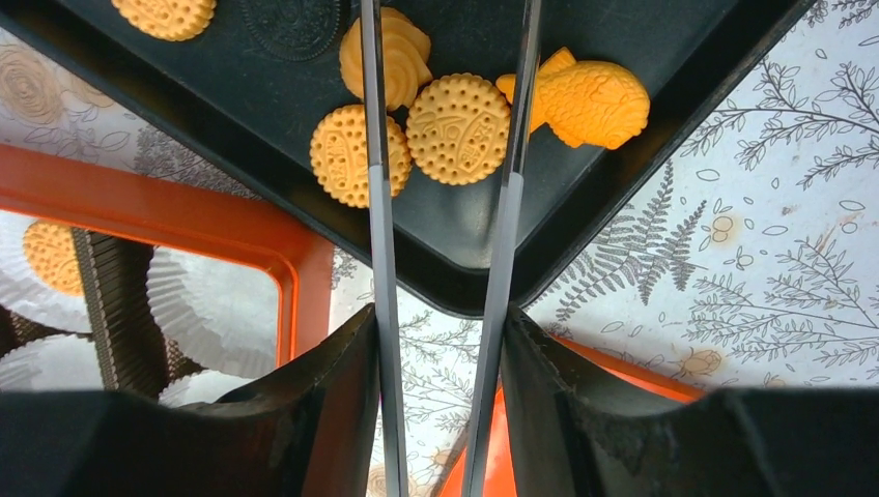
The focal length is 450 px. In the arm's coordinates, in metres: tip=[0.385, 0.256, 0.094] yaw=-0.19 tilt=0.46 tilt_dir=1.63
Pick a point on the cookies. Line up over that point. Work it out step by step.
Cookies: at (458, 128)
Going straight down, the gripper lands at: (464, 218)
Error right in the image ≈ -0.002 m
Error up in the image ≈ 0.046 m
Image right, in the arm's axes = (cos(yaw), sin(yaw)) = (cos(-0.19), sin(-0.19)) = (0.982, -0.189)
Image up, in the arm's axes = (-sin(yaw), cos(yaw)) = (0.189, 0.982)
Move = error right × image right + error up × image up = -0.002 × (0.982, -0.189) + 0.046 × (0.189, 0.982) = (0.007, 0.046) m
Goal = tip + move = (0.385, 0.256) + (0.007, 0.046) = (0.392, 0.302) m
Length of the move = √(0.007² + 0.046²) = 0.047 m
Already lined up (within 0.02 m)? 0.047 ≥ 0.02, so no
